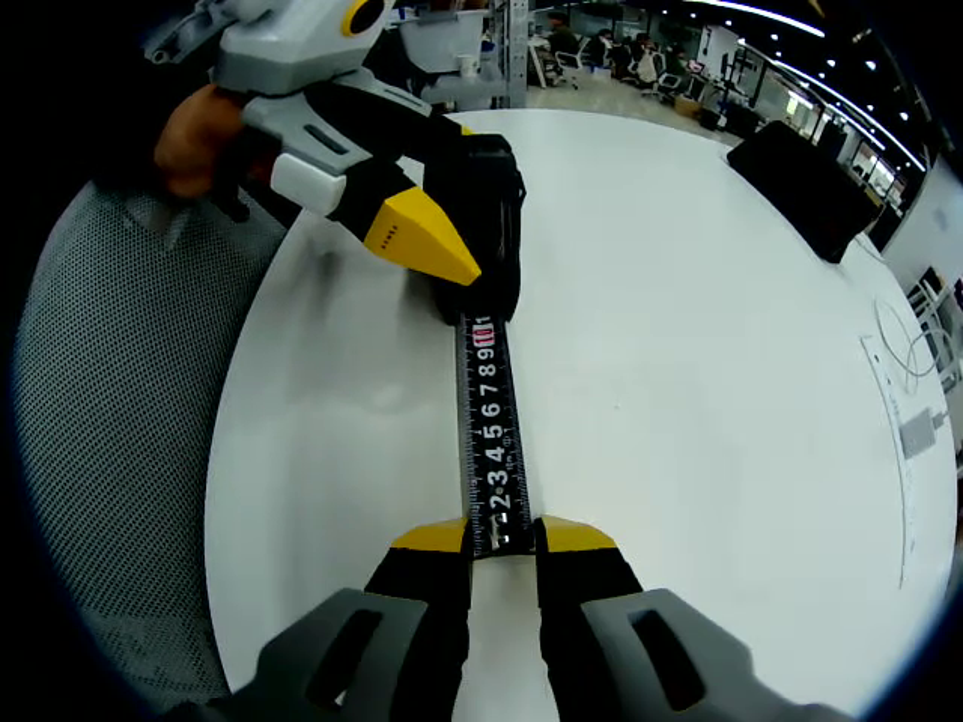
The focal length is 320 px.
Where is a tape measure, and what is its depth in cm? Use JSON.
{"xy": [492, 462], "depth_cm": 12.4}
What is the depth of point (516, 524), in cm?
11.2
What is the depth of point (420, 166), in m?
0.274
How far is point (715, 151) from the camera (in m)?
0.342
